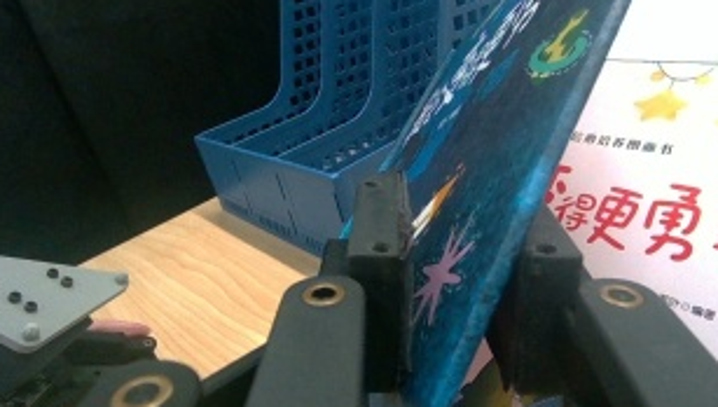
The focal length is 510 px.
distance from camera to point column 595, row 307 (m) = 0.067
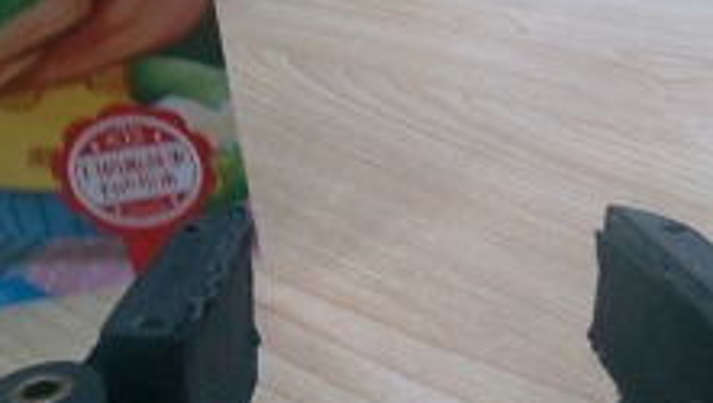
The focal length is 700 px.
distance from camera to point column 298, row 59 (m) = 0.299
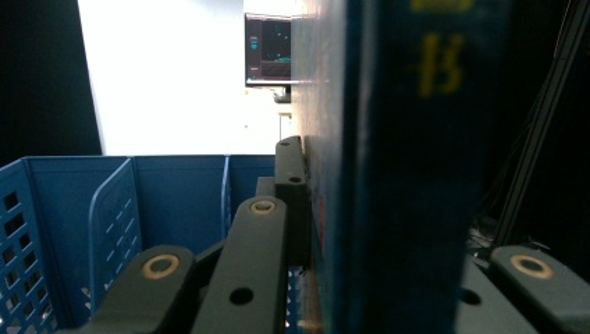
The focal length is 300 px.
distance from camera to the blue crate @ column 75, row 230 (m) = 0.275
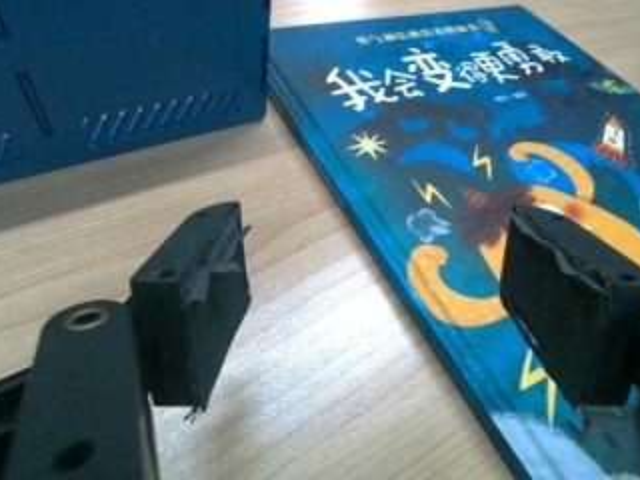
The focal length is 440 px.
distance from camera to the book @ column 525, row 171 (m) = 0.218
